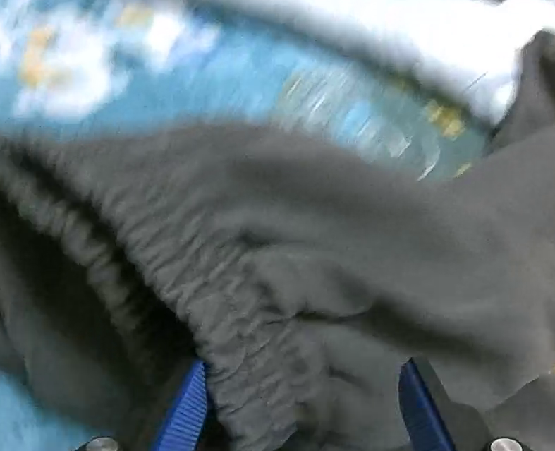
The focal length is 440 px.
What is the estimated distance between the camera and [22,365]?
16.1 centimetres

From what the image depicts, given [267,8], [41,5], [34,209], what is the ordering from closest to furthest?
[34,209]
[41,5]
[267,8]

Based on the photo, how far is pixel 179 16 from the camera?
31.4cm

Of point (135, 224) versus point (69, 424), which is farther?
point (69, 424)

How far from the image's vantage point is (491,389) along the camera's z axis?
0.673 ft

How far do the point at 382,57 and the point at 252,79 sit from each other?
0.131m

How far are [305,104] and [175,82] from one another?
0.314 ft

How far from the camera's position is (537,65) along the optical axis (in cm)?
42.5

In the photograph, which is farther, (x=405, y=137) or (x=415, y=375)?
(x=405, y=137)

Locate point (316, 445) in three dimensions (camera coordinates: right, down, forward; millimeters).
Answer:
(16, 95, 172)

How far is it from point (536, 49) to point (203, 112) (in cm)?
41.8

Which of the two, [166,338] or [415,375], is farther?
[166,338]

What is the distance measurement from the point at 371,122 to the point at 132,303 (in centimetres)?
25.2

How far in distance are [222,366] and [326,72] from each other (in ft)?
0.918

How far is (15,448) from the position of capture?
15.0cm

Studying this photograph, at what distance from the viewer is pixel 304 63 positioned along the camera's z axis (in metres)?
0.340

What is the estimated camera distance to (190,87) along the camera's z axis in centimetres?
28.6

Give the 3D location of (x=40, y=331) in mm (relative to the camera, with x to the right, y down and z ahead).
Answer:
(-99, 42, 158)

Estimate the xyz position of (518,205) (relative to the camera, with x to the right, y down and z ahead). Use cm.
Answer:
(19.6, -1.9, 31.6)

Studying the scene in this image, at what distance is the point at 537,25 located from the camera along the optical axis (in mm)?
519

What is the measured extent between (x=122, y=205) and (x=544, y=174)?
36.3 centimetres

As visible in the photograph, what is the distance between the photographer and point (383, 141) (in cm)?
32.6

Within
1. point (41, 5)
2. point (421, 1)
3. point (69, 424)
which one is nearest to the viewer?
point (69, 424)
